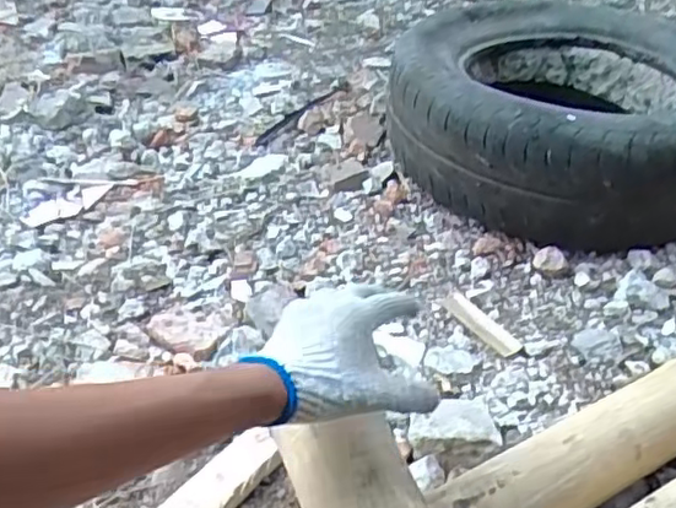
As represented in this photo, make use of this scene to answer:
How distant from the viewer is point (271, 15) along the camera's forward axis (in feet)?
6.124

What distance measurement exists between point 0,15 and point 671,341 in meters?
1.540

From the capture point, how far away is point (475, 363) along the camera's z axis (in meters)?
0.952

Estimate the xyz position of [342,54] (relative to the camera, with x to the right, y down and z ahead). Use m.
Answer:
(0.011, -0.451, 1.666)

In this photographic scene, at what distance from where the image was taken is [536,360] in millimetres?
954

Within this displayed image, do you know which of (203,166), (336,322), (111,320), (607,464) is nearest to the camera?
(336,322)

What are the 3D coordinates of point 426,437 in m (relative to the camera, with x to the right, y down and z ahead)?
(0.098, 0.203, 0.823)

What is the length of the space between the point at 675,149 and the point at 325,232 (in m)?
0.523

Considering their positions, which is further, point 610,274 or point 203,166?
point 203,166

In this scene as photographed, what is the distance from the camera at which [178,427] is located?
0.466 meters

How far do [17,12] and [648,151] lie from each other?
1.386 metres

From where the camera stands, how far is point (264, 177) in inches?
49.13

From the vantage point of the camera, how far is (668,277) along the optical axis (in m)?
1.085

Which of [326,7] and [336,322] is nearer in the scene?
[336,322]

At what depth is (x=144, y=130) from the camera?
53.06 inches

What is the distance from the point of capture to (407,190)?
4.103 feet

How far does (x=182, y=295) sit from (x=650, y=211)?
0.706m

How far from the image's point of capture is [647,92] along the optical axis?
1.350m

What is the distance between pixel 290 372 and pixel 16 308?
0.642 meters

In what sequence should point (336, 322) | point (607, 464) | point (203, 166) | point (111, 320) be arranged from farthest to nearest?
point (203, 166) → point (111, 320) → point (607, 464) → point (336, 322)

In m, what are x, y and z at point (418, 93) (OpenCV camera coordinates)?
(0.130, -0.256, 1.176)

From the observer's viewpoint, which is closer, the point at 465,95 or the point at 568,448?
the point at 568,448

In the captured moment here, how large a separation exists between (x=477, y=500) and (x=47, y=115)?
1.080 m
